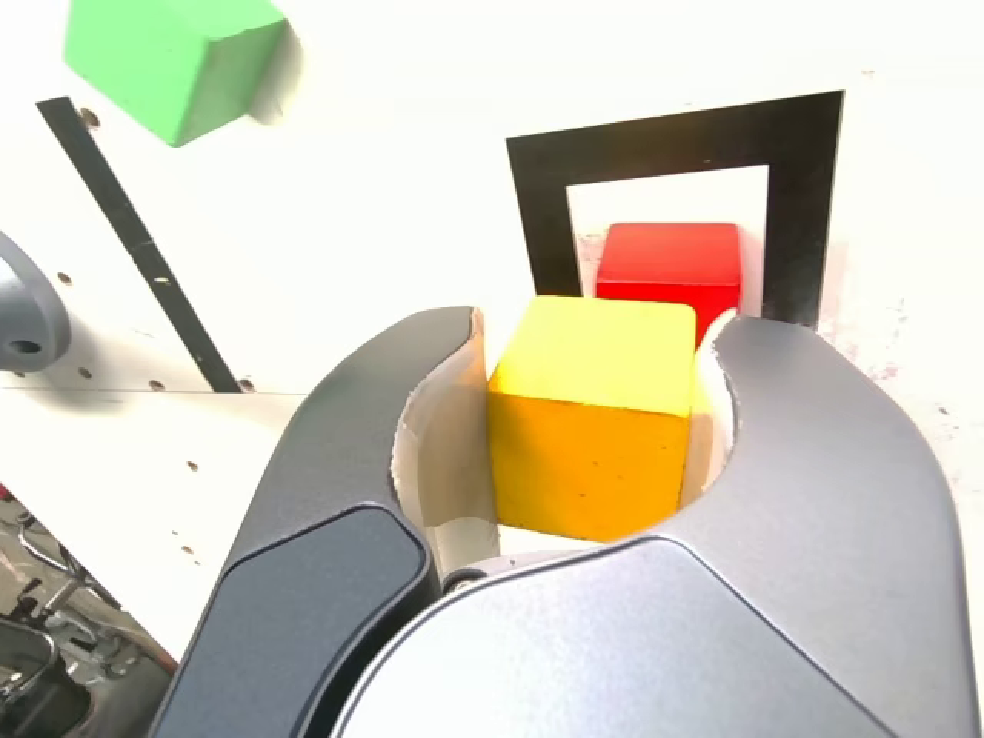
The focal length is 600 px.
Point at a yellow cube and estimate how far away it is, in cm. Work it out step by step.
Pixel: (589, 385)
Edges: (488, 412), (686, 425)
Apparent size = √((686 - 488)² + (425 - 412)²) = 198 px
Physical size ≈ 3.6 cm
Depth = focal length × physical size / apparent size = 600 × 3.6 / 198 = 10.9 cm
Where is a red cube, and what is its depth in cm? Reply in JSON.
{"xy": [654, 262], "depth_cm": 17.7}
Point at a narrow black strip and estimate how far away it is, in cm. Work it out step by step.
Pixel: (59, 114)
Edges: (52, 100), (226, 391)
Apparent size = √((226 - 52)² + (391 - 100)²) = 339 px
Physical size ≈ 14.8 cm
Depth = focal length × physical size / apparent size = 600 × 14.8 / 339 = 26.2 cm
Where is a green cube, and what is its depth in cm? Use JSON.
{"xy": [179, 62], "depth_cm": 16.8}
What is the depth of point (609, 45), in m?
0.171
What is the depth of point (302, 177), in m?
0.226
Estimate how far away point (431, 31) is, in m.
0.182
